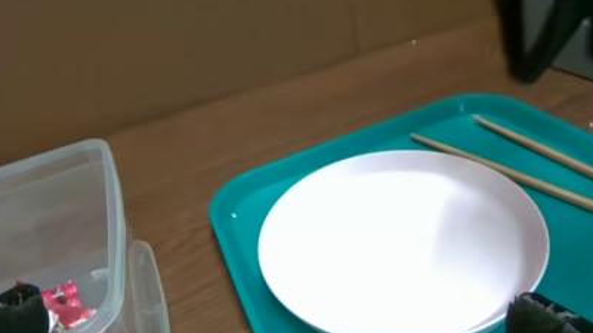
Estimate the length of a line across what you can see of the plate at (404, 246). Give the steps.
Actual size ≈ 17.8 cm
Opposite edges: (259, 252), (547, 252)
Size in pixels = 547 - 259 = 288 px
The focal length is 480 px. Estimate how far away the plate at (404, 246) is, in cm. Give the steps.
Distance = focal length · actual size / size in pixels = 480 · 17.8 / 288 = 29.7 cm
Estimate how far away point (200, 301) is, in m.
0.329
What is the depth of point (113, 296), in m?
0.201
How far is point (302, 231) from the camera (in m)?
0.357
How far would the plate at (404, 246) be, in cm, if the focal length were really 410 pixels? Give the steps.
Distance = focal length · actual size / size in pixels = 410 · 17.8 / 288 = 25.3 cm
